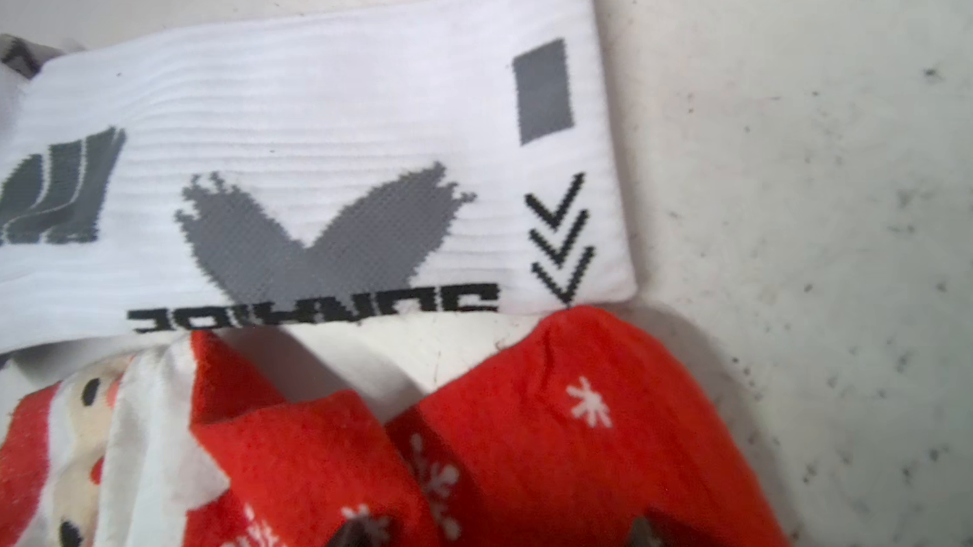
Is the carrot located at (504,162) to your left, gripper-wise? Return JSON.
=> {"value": null}
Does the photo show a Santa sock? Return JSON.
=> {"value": true}
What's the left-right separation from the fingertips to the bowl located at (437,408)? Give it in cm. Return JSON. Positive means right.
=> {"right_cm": null}
